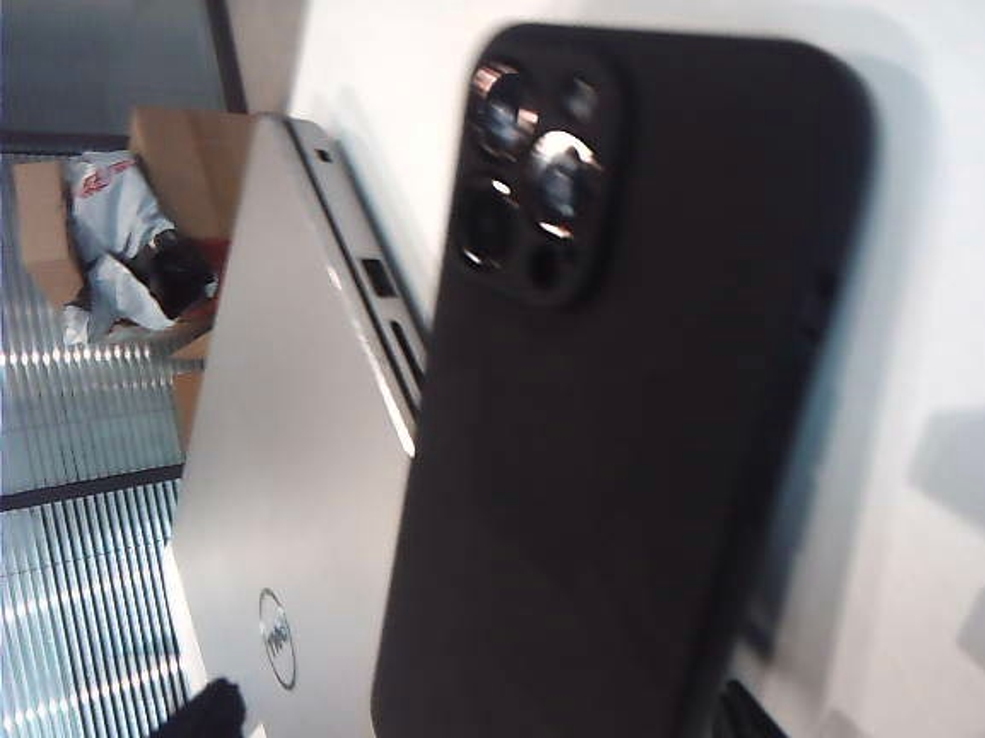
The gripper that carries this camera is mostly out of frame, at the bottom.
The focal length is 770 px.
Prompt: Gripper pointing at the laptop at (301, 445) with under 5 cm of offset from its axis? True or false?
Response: false

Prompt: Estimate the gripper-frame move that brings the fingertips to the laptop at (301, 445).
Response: left by 7.6 cm, then down by 5.8 cm, then forward by 14.2 cm

